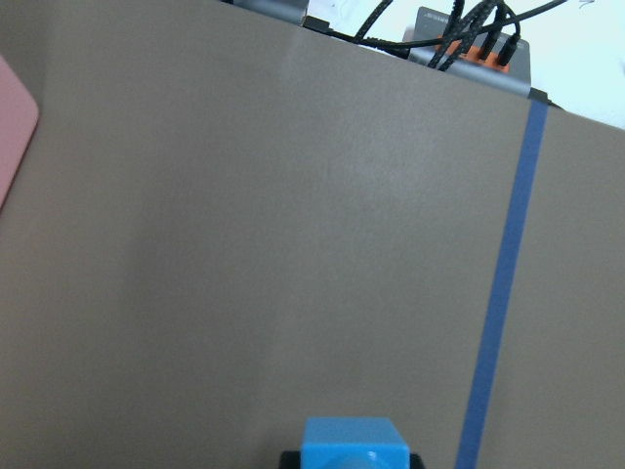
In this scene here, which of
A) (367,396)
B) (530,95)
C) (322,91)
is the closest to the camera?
(367,396)

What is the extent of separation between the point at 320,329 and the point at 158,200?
98mm

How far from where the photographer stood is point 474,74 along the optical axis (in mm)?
331

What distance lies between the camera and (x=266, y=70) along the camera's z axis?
0.235 m

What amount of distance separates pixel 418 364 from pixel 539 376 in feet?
0.200

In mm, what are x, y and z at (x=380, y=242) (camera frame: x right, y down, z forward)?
(33, 5, 224)

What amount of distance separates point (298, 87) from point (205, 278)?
0.357 feet

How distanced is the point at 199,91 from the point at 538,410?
0.228 metres

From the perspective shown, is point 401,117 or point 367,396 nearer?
point 367,396

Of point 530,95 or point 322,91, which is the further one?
point 530,95

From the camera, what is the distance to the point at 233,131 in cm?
22.6

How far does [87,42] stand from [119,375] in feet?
0.535

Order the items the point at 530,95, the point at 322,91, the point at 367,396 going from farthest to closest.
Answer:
the point at 530,95 > the point at 322,91 > the point at 367,396

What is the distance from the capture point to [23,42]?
22.2 cm

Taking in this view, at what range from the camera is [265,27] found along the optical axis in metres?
0.239

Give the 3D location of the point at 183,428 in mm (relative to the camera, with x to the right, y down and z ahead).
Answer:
(-57, 85, 197)

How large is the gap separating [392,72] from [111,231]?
6.44 inches

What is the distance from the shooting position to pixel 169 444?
19.6 cm

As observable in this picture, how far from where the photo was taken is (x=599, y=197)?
0.794 feet

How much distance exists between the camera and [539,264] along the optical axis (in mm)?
231

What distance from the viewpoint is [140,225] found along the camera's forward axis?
0.695ft

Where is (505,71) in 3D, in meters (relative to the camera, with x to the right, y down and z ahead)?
(0.142, -0.119, 0.334)
